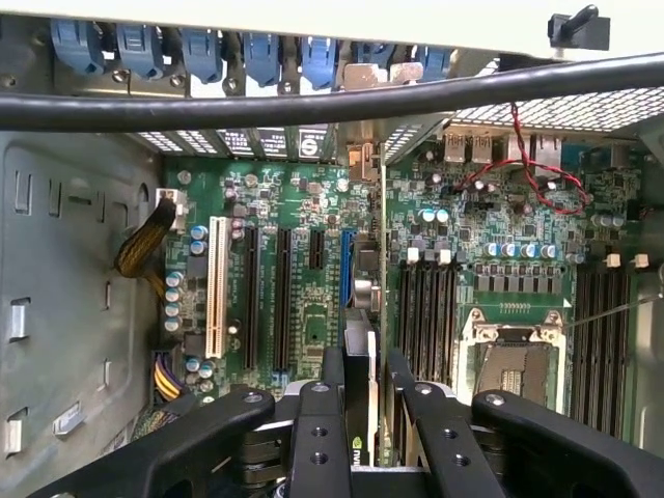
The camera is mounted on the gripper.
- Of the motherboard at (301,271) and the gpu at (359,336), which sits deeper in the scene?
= motherboard
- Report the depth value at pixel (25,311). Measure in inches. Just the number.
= 5.5
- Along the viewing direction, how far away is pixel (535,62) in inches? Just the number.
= 5.0
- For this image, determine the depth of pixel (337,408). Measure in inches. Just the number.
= 3.9
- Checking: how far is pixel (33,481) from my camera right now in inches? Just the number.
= 5.8
